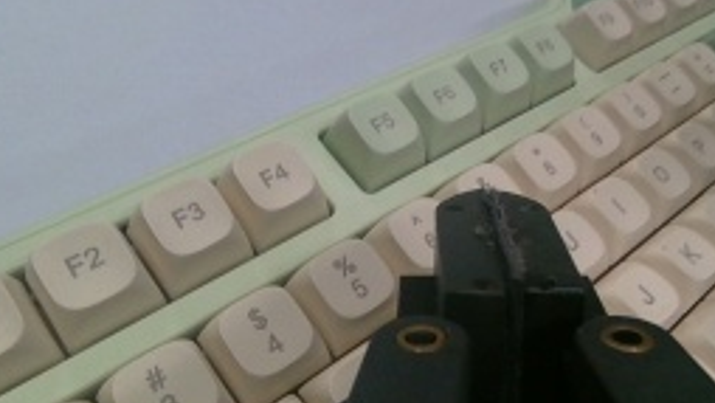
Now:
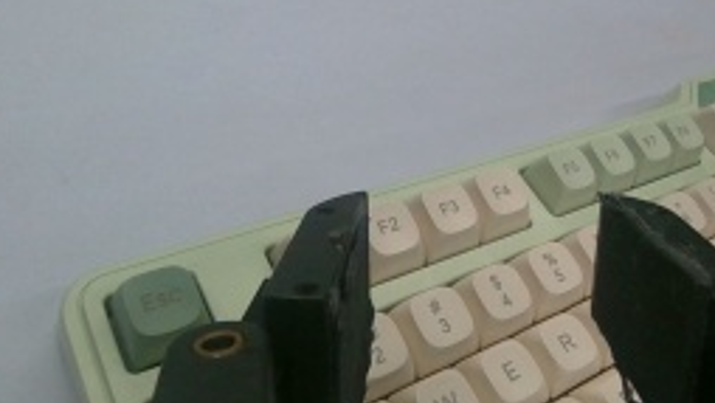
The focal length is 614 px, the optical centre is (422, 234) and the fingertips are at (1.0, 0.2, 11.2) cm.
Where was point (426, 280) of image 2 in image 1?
[169, 323]
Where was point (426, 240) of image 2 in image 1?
[156, 268]
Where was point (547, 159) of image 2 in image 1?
[346, 116]
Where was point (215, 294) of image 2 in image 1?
out of view
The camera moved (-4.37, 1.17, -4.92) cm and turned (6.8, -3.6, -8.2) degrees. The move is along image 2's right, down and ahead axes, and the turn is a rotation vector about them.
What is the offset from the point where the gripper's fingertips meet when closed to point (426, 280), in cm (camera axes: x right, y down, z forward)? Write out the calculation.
Match in image 1: (169, 323)
Lens distortion: small
Without the rotation = (169, 323) rotated by (-6.8, 3.6, 8.2) degrees = (193, 361)
Shift in x = 193 - 426 = -233 px
Pixels from centre = 193 - 422 = -229 px
Depth = (focal length * move right - pixels from centre * move ahead) / shift = (614 * (-4.37) - (-229) * (-4.92)) / (-233) = (-2683.18 - 1126.68) / (-233) = -3809.86 / (-233) = 16.4 cm
Right of the camera = (x - centre x) * depth / focal length = (426 - 422) * 16.4 / 614 = 0.1 cm
Down from the camera = (y - centre y) * depth / focal length = (280 - 234) * 16.4 / 614 = 1.2 cm
From the fingertips = (right, down, depth) - fingertips = (0.1, 1.2, 16.4) - (1.0, 0.2, 11.2) = (-0.9, 1.0, 5.2) cm
Between the fingers? no
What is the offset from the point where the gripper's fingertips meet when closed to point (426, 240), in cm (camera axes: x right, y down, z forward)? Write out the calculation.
Match in image 1: (156, 268)
Lens distortion: small
Without the rotation = (156, 268) rotated by (-6.8, 3.6, 8.2) degrees = (191, 305)
Shift in x = 191 - 426 = -235 px
Pixels from centre = 191 - 422 = -231 px
Depth = (focal length * move right - pixels from centre * move ahead) / shift = (614 * (-4.37) - (-231) * (-4.92)) / (-235) = (-2683.18 - 1136.52) / (-235) = -3819.7 / (-235) = 16.3 cm
Right of the camera = (x - centre x) * depth / focal length = (426 - 422) * 16.3 / 614 = 0.1 cm
Down from the camera = (y - centre y) * depth / focal length = (240 - 234) * 16.3 / 614 = 0.2 cm
From the fingertips = (right, down, depth) - fingertips = (0.1, 0.2, 16.3) - (1.0, 0.2, 11.2) = (-0.9, 0.0, 5.1) cm
Between the fingers? no
